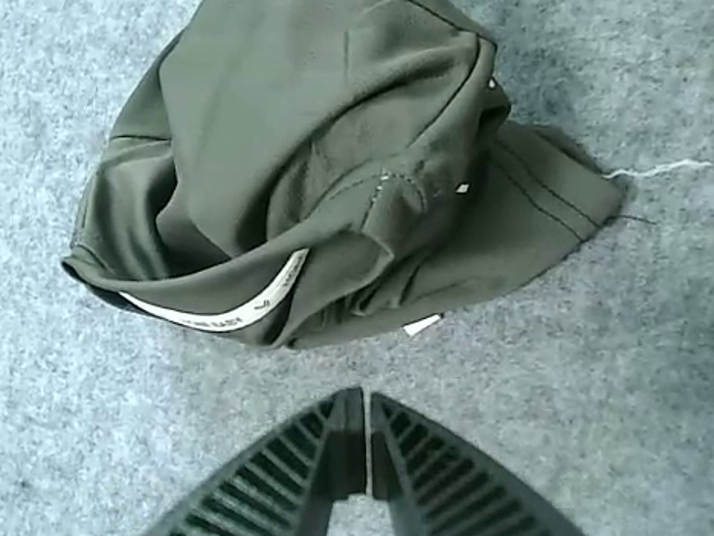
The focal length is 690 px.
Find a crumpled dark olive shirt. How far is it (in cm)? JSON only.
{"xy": [315, 153], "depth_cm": 18.5}
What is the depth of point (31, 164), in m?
0.333
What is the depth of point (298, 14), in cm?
18.8
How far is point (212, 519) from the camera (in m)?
0.096
